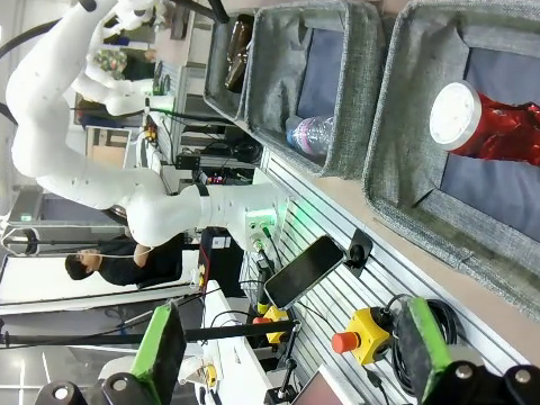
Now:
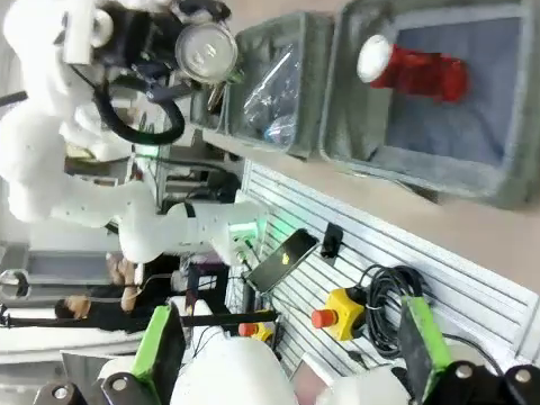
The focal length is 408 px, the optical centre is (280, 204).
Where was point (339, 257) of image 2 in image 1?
[366, 269]
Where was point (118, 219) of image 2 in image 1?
[125, 203]
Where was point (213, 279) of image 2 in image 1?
[227, 240]
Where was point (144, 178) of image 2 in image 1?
[158, 132]
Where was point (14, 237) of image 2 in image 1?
[27, 183]
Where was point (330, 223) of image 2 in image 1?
[358, 229]
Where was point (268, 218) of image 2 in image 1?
[288, 206]
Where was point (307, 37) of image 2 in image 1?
[351, 37]
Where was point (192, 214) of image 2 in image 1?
[206, 193]
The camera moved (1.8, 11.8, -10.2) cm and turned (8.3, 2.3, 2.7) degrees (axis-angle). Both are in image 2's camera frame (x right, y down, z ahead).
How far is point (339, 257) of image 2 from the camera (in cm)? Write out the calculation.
In image 1: (366, 269)
Lens distortion: small
Without the rotation = (366, 269) rotated by (-8.3, -2.3, -2.7) degrees = (356, 327)
Disparity in y = 327 - 257 = 70 px
Pixels from centre = 327 - 204 = 123 px
Depth = (focal length * move down - pixels from centre * move ahead) / disparity = (408 * 11.8 - 123 * (-10.2)) / 70 = (4814.4 - (-1254.6)) / 70 = 6069 / 70 = 86.7 cm
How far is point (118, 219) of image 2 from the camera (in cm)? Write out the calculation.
In image 1: (125, 203)
Lens distortion: too large to triangulate
Depth: about 103.7 cm
